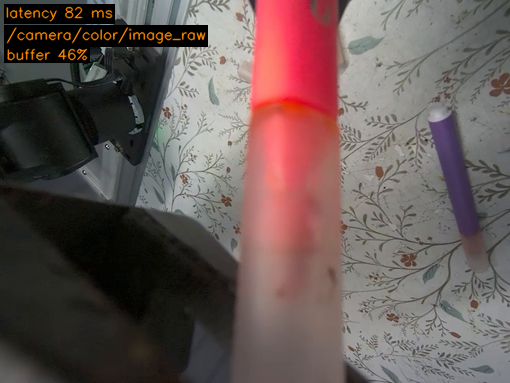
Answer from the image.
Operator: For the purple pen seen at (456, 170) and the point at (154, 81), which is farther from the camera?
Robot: The point at (154, 81)
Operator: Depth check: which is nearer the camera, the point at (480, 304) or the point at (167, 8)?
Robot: The point at (480, 304)
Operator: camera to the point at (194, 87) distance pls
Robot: 306 millimeters
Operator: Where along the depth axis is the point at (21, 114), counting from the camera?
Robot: 278 millimeters
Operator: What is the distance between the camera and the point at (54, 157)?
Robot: 301 millimeters
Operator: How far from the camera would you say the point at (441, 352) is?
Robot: 269 millimeters
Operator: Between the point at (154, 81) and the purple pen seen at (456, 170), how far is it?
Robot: 326 millimeters
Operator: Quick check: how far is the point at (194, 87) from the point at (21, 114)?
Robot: 152 millimeters
